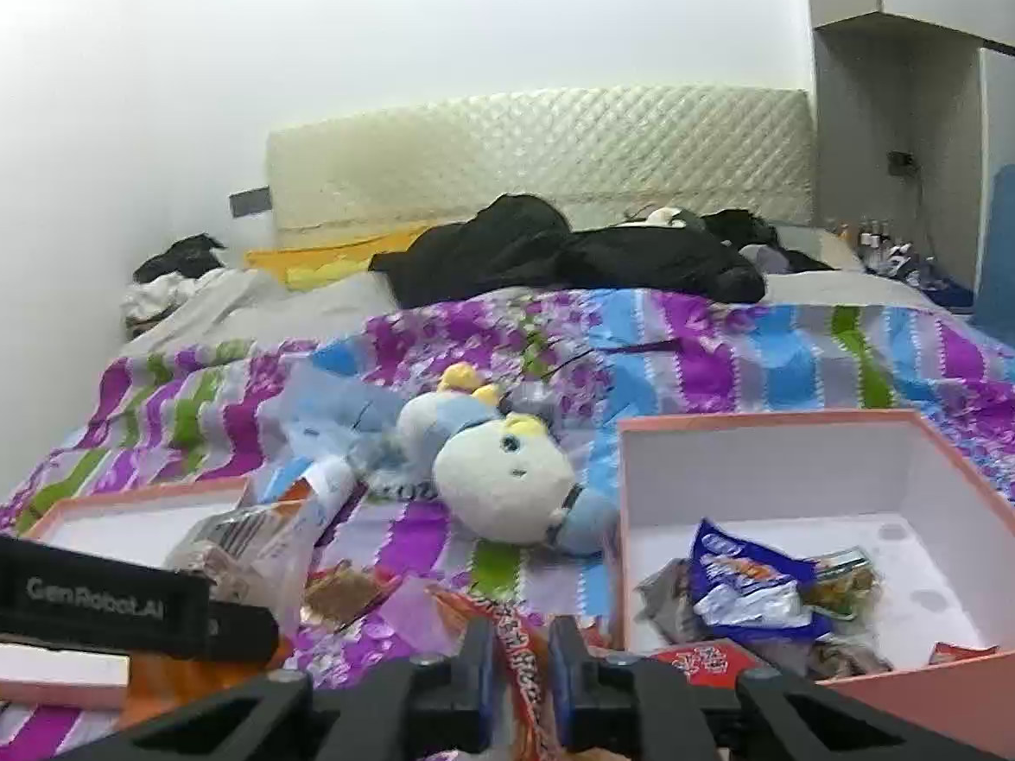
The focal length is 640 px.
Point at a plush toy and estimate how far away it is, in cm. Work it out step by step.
Pixel: (498, 471)
Endpoints: (457, 516), (550, 437)
Apparent size = sqrt((550 - 457)**2 + (516 - 437)**2) = 122 px
Physical size ~ 11.2 cm
Distance = focal length * physical size / apparent size = 640 * 11.2 / 122 = 58.8 cm
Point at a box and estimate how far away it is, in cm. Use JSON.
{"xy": [815, 483], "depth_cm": 59.1}
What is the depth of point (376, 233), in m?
1.987
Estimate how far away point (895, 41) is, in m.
1.471
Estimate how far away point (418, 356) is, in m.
0.846
